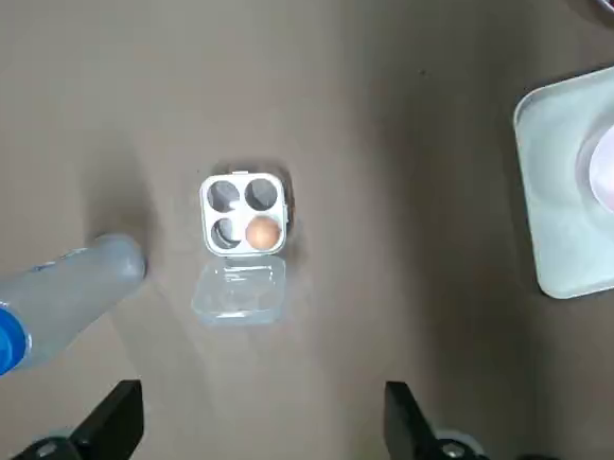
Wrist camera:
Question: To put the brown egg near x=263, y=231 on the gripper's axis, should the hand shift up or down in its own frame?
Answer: up

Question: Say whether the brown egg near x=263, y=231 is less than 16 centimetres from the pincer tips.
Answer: no

